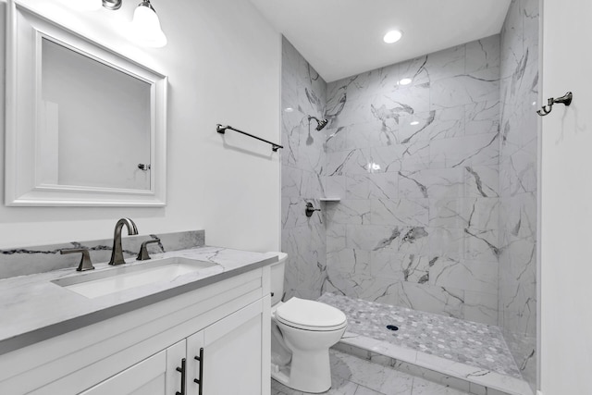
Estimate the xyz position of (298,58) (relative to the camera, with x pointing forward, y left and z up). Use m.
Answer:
(2.59, -0.02, 1.40)

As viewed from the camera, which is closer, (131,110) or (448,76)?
(131,110)

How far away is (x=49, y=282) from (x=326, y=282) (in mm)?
2652

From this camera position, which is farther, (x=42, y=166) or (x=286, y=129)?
(x=286, y=129)

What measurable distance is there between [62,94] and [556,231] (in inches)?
85.9

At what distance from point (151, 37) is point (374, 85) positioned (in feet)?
7.74

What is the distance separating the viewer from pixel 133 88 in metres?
1.23

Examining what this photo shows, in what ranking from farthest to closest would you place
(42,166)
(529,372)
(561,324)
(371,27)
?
(371,27) → (529,372) → (561,324) → (42,166)

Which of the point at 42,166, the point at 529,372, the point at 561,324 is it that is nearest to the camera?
the point at 42,166

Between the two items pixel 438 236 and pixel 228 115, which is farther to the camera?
pixel 438 236

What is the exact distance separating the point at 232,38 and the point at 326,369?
2298 mm

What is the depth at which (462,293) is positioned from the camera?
2426 mm

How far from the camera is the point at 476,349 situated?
1947 millimetres

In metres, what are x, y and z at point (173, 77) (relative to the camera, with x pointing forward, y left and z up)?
(1.39, 0.67, 0.65)

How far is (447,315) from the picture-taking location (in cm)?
247

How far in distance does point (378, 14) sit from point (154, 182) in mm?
2105

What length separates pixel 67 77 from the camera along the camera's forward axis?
1.02 m

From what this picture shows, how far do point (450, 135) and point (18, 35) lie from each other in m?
2.94

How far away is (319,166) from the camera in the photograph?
2.98 m

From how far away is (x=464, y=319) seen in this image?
2.40 m

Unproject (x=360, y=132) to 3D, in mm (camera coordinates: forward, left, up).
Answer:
(2938, -738, 743)

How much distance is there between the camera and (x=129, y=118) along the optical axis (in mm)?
1224

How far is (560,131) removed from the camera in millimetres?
1137
